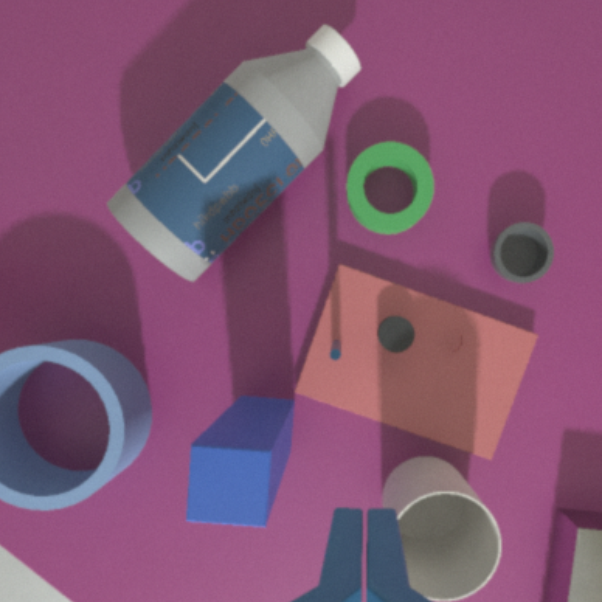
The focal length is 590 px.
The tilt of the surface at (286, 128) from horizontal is 31 degrees.
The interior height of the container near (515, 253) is 1.6 cm.
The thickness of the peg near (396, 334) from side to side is 2.2 cm.
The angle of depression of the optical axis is 86 degrees.
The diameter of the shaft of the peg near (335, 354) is 0.6 cm.
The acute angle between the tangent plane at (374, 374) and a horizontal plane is 0 degrees.
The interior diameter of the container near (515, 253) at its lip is 2.9 cm.
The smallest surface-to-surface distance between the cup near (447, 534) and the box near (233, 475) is 6.2 cm.
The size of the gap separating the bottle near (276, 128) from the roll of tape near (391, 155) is 1.9 cm.
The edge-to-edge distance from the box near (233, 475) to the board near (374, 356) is 0.6 cm.
